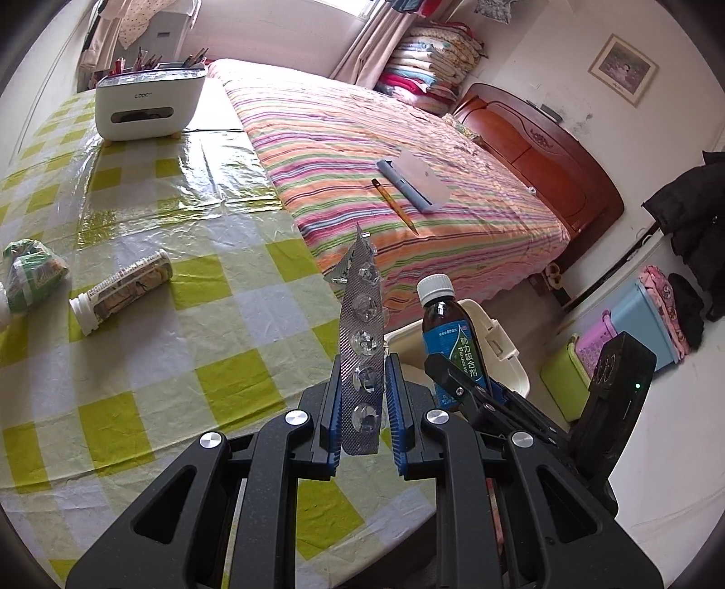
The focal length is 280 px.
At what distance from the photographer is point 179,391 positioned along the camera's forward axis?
16.7cm

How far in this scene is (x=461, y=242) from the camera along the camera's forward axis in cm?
54.5

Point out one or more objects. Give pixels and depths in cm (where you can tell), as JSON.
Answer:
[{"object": "checked tablecloth", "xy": [159, 363], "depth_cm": 17.0}, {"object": "white desk organiser", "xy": [150, 102]}, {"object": "striped bed", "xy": [325, 151], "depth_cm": 48.9}, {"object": "crumpled green wrapper", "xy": [32, 277]}, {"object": "grey lint brush", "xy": [415, 181], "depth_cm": 51.6}, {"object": "pencil", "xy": [394, 206], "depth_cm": 45.5}]

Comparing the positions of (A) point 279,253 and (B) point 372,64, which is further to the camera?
(B) point 372,64

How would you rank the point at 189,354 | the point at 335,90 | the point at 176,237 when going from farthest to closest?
1. the point at 335,90
2. the point at 176,237
3. the point at 189,354

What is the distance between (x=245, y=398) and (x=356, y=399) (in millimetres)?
130

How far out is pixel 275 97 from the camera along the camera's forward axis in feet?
2.072

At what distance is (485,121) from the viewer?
6.180 ft

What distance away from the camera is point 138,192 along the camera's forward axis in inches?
9.75

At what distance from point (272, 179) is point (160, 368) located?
34.7 cm

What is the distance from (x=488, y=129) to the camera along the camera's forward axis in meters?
1.874

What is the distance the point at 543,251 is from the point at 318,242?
1.201 m

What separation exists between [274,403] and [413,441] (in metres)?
0.158

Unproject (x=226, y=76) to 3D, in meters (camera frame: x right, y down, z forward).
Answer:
(-0.509, -0.817, 0.692)

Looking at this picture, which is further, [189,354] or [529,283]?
[529,283]

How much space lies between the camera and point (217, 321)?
0.216 metres

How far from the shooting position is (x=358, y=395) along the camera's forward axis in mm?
102

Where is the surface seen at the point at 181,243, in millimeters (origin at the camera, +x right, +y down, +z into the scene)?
(-189, -56, 242)
